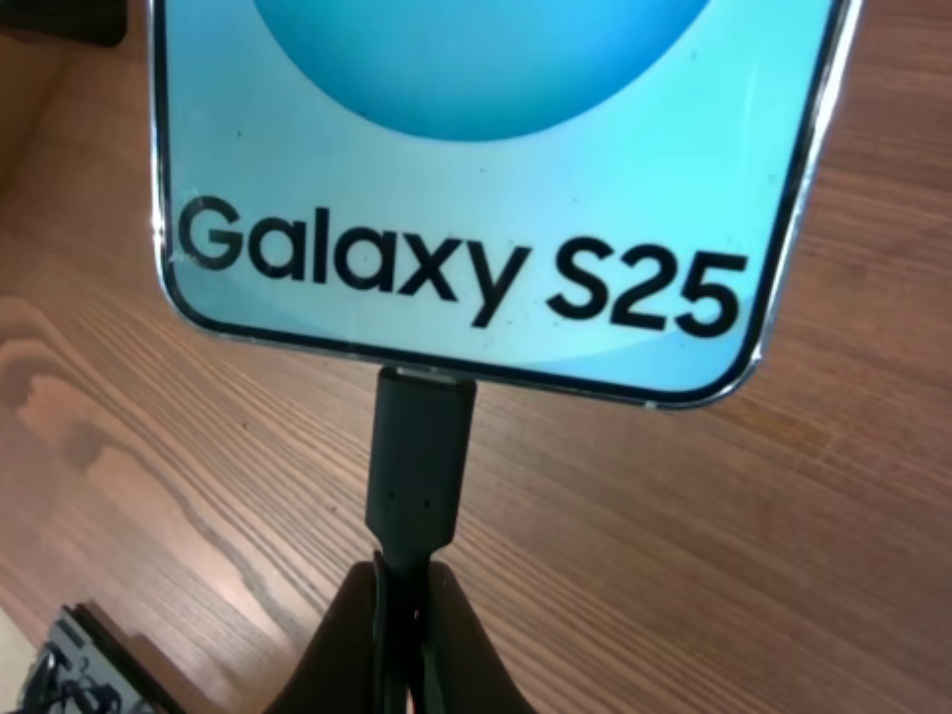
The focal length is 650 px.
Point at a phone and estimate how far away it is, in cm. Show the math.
Position in the image: (480, 185)
Edge pixels: (155, 203), (804, 203)
Span in the image = 804 − 155 = 649 px
Real span ≈ 7.2 cm
Depth = focal length × real span ÷ span in the image = 650 × 7.2 ÷ 649 = 7.2 cm
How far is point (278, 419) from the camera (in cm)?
49.0
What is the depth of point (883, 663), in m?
0.304
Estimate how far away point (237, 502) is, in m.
0.487
